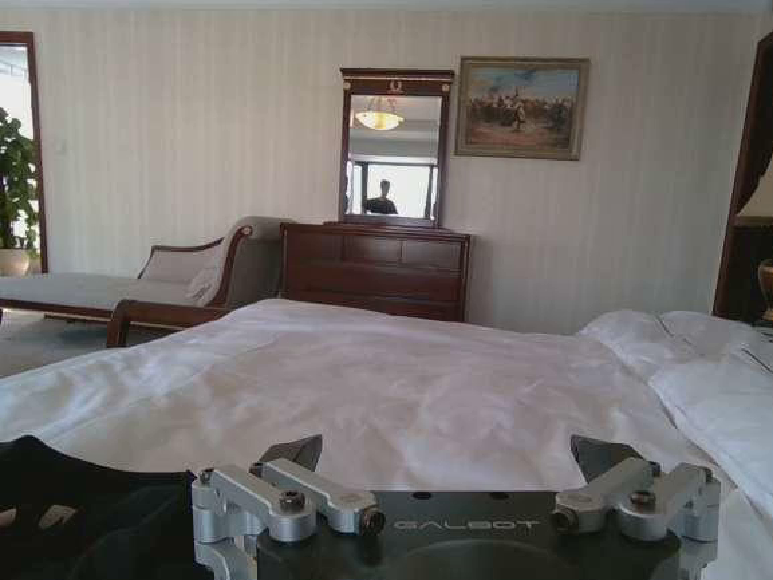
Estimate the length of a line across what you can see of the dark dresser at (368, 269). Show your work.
True size ≈ 112.0 cm
Edges: (284, 263), (466, 276)
Apparent size = √((466 − 284)² + (276 − 263)²) = 182 px
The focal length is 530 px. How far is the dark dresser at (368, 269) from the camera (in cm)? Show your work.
Distance from the camera = focal length × true size ÷ apparent size = 530 × 112.0 ÷ 182 = 326.2 cm
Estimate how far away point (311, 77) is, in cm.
349.1
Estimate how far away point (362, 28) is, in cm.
338.7
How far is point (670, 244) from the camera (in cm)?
330.1
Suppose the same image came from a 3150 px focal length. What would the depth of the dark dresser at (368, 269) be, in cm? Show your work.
Distance from the camera = focal length × true size ÷ apparent size = 3150 × 112.0 ÷ 182 = 1938.5 cm
